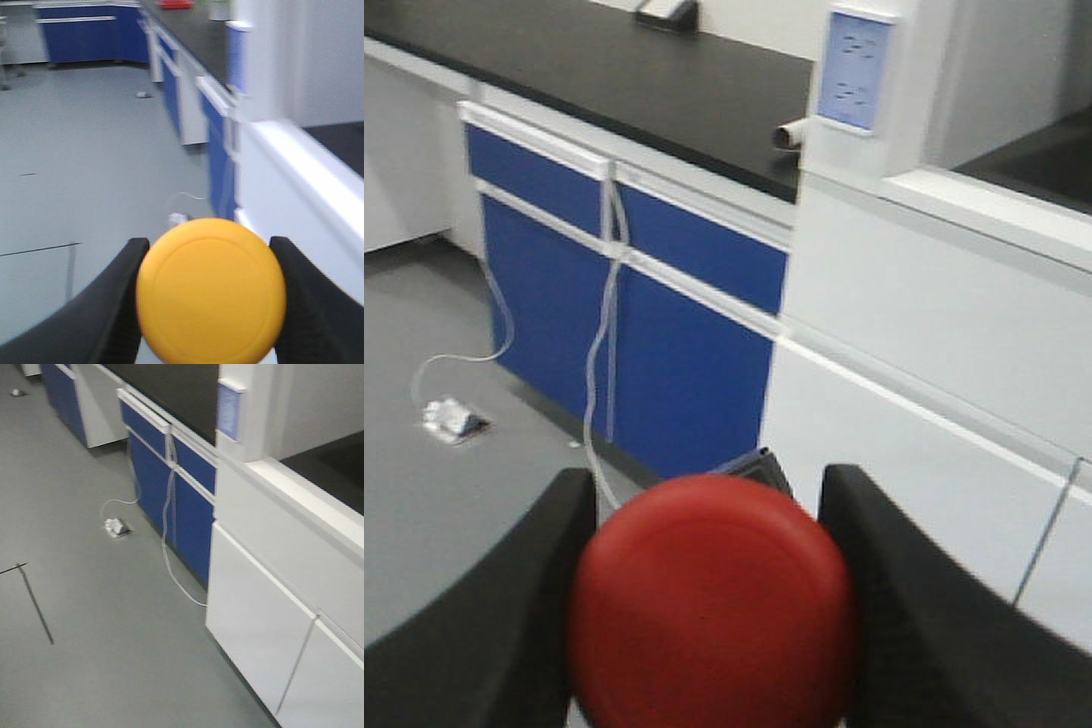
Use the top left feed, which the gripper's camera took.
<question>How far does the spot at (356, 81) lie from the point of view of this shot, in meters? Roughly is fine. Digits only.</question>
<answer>0.69</answer>
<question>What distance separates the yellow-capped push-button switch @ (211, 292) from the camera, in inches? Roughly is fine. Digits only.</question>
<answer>4</answer>
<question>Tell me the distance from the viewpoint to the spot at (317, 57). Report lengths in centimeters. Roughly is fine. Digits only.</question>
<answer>67</answer>
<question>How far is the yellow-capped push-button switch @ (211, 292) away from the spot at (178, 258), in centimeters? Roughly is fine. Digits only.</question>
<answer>1</answer>
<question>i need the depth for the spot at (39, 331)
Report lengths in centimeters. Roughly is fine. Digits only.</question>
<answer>7</answer>
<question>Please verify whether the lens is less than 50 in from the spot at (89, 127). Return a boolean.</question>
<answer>False</answer>
